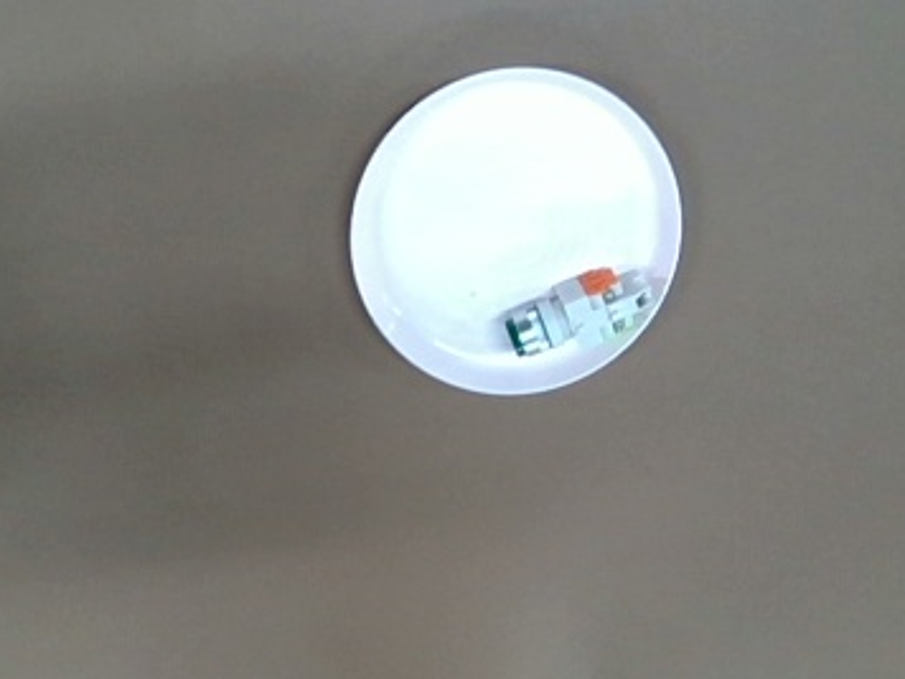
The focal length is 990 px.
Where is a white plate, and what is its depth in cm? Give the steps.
Pixel: (522, 179)
Edges: (352, 231), (680, 231)
Span in the image = 680 - 352 = 328 px
Actual span ~ 18.4 cm
Depth = focal length * actual span / span in the image = 990 * 18.4 / 328 = 55.5 cm
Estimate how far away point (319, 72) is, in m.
0.523
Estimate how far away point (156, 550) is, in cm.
63.8
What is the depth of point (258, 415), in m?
0.602
